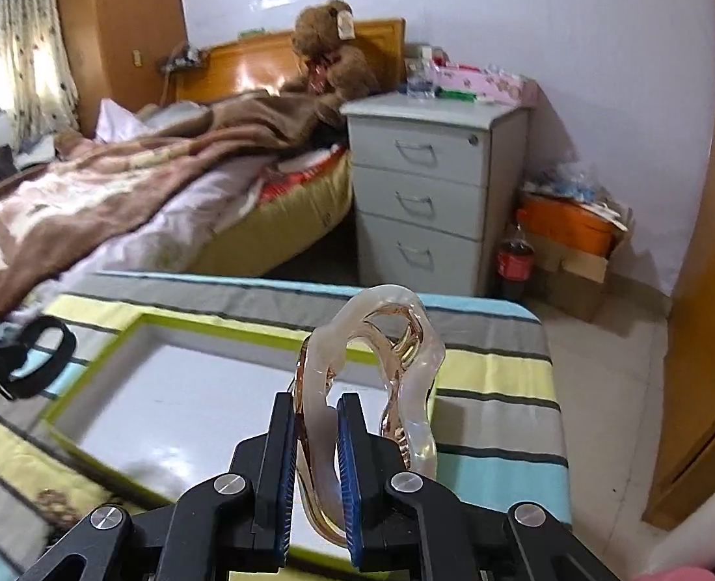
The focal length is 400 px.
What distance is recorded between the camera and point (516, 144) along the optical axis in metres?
1.024

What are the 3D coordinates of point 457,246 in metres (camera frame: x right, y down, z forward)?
(0.259, -0.114, 1.008)

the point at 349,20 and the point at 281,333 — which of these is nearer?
the point at 281,333

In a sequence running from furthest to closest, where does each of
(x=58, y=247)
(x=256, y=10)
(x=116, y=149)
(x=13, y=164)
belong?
(x=13, y=164) > (x=256, y=10) > (x=116, y=149) > (x=58, y=247)

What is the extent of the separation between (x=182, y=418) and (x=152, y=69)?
7.380 ft

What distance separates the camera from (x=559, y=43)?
93.9cm

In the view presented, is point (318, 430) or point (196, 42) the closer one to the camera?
point (318, 430)

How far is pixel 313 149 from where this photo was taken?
44.11 inches

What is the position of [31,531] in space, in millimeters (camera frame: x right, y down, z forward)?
(-233, 177, 178)

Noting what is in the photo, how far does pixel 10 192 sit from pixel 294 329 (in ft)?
6.058

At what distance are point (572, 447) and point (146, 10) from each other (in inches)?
104.11

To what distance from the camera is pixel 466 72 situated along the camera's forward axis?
1041mm

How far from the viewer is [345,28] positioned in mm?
1031

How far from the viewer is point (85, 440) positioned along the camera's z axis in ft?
0.825

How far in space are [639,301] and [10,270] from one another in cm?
176.6

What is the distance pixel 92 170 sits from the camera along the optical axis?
4.088ft

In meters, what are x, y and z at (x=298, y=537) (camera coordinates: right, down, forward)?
(-0.032, 0.147, 0.204)

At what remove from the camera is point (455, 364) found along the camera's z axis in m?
0.323

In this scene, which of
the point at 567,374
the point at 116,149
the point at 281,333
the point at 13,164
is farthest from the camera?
the point at 13,164

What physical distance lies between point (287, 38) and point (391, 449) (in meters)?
1.755

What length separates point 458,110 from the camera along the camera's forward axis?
2.915 feet

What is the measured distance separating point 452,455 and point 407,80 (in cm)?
119.3

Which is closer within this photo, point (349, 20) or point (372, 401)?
point (372, 401)
